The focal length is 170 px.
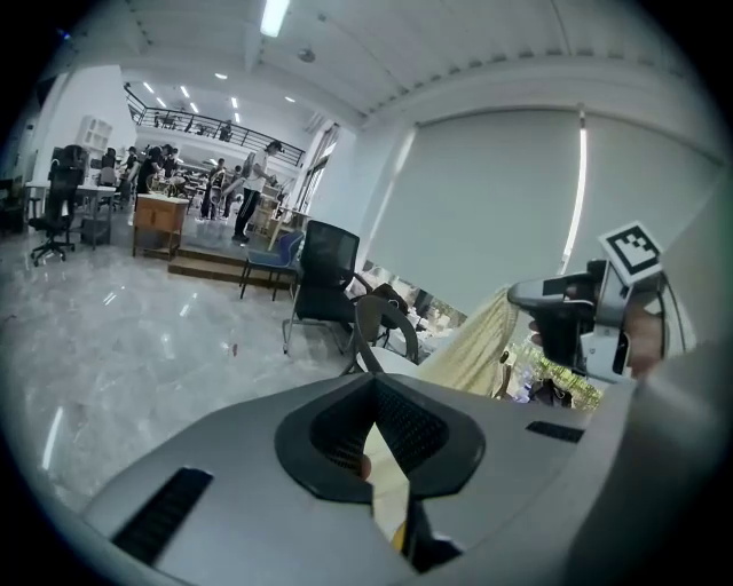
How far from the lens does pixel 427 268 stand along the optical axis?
1341 mm

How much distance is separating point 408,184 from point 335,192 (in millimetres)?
1368

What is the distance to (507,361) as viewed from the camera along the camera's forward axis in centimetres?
81.8

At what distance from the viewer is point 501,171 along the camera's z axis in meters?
0.907

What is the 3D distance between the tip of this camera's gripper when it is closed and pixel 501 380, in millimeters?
1056

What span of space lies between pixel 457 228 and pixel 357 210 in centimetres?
117.9

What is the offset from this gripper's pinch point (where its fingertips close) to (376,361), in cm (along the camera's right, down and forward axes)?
(1.7, 19.9, 49.8)

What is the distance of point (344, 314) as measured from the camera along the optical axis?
1.162m

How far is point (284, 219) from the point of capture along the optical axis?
2.823 m

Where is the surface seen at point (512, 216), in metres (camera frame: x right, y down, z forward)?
(0.909, -0.481, 0.866)

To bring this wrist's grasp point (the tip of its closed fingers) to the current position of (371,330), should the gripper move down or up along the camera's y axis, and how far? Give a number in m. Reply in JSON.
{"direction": "down", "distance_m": 0.159}

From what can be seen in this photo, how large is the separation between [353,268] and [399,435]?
1.447 m

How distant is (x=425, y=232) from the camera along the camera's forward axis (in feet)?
4.570

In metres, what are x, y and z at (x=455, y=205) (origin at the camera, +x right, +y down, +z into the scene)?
(0.673, -0.684, 1.197)

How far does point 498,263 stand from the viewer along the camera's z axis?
92.9cm

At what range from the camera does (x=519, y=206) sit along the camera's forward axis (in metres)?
0.829

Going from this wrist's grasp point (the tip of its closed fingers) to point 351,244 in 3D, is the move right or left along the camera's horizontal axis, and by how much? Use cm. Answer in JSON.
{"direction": "left", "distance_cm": 16.8}

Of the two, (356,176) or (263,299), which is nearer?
(263,299)

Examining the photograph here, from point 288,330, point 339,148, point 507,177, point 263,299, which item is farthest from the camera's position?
point 339,148

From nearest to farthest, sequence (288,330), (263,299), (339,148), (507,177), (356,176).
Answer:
(507,177) → (288,330) → (263,299) → (356,176) → (339,148)

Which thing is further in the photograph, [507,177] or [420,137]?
[420,137]

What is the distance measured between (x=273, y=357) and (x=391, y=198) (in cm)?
189.7

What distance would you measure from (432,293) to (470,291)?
0.291m

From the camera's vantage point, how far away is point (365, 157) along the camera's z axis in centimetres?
195.5

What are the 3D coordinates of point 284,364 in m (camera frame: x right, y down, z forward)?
(-0.575, 0.491, 1.057)

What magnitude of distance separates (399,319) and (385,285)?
0.414 metres

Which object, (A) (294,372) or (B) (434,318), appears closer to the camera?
(A) (294,372)
